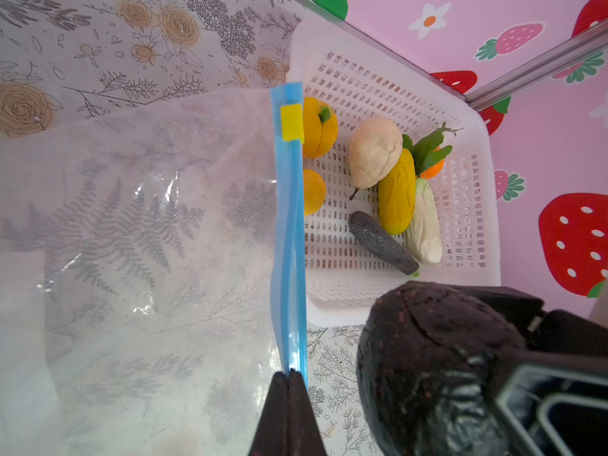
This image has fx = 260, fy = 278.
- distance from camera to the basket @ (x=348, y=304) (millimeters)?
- roughly 238 mm
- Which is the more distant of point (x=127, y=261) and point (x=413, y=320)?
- point (x=127, y=261)
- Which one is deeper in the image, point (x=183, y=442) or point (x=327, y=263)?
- point (x=327, y=263)
